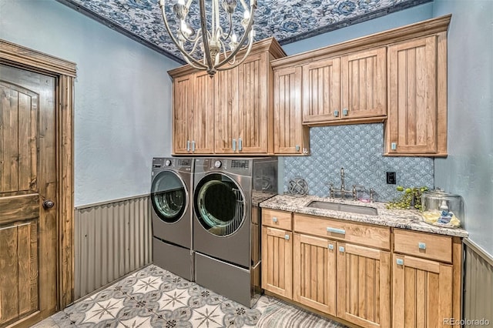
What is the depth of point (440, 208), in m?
1.449
